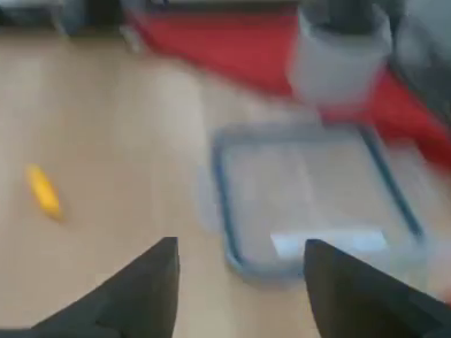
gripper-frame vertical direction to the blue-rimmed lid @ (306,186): down
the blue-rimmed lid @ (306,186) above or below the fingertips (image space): above
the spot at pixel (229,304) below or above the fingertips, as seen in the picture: below
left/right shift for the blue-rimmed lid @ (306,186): right by 0.086 m
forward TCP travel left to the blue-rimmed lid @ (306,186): 0.242 m
